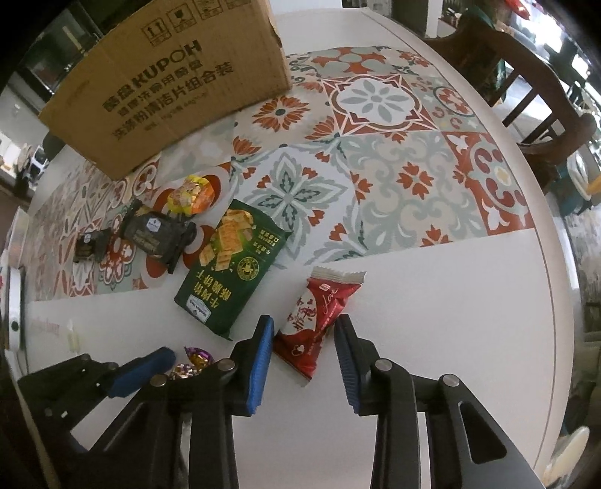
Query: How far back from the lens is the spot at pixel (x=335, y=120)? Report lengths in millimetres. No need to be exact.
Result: 169
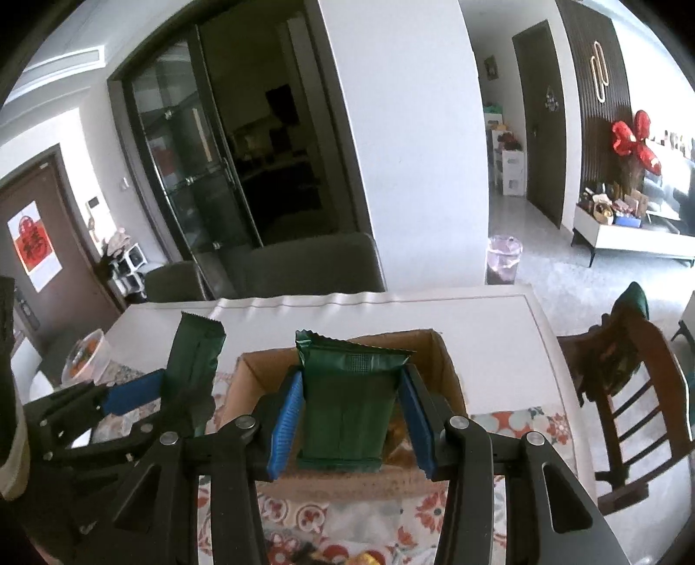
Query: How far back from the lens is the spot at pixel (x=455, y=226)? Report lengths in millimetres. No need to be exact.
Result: 1226
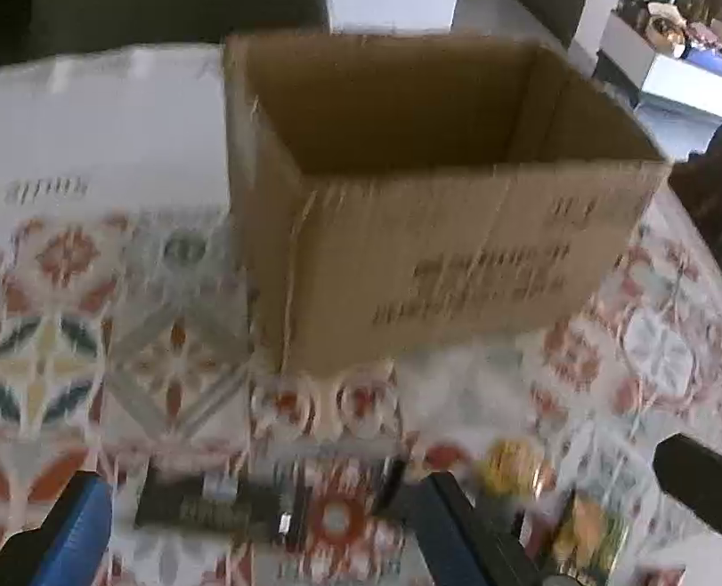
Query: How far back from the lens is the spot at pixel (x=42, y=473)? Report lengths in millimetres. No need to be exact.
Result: 262
